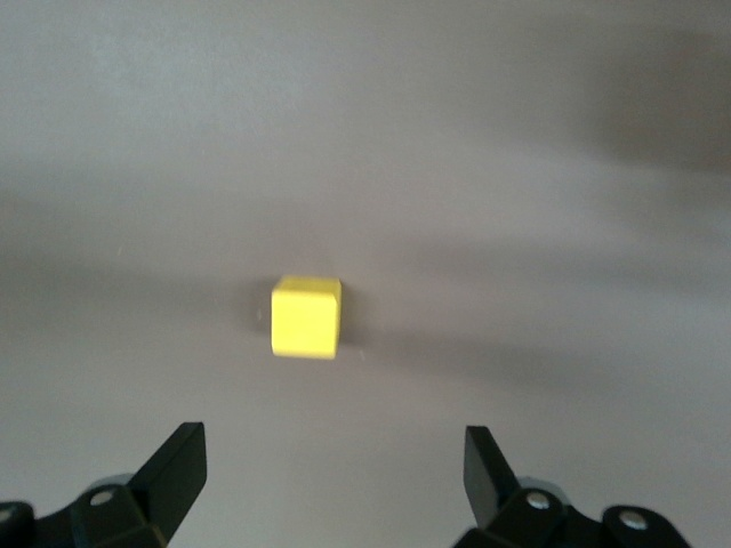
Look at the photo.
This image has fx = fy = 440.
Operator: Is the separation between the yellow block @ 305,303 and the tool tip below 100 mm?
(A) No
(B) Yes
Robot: (A) No
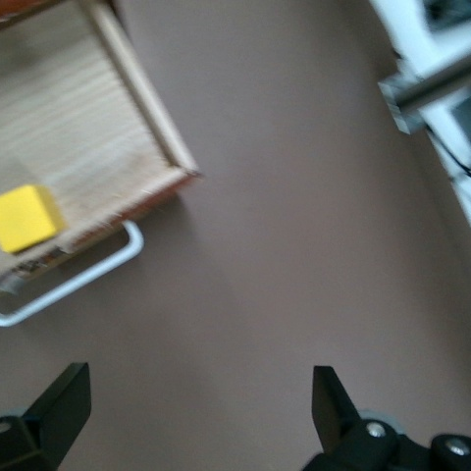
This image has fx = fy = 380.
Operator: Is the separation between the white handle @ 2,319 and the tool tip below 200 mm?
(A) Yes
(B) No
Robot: (B) No
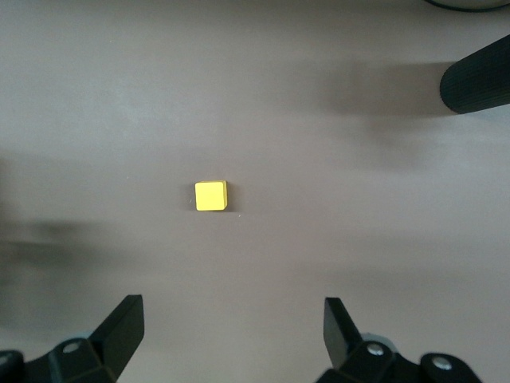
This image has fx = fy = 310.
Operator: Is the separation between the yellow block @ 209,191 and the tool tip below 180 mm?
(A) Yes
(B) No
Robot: (B) No
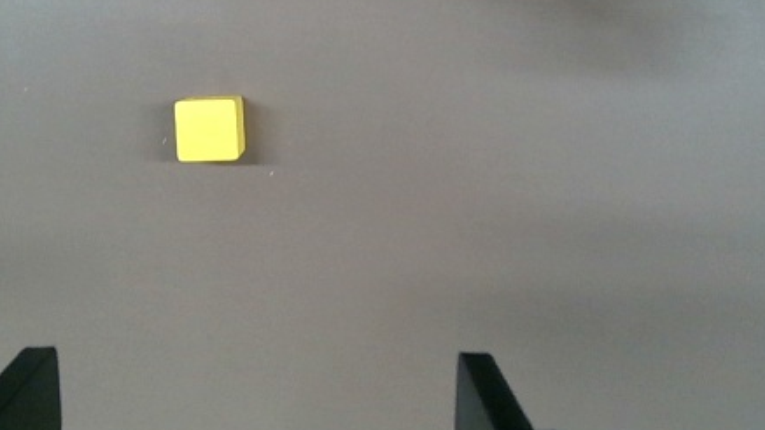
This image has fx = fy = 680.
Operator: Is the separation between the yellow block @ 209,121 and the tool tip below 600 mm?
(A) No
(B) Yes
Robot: (B) Yes
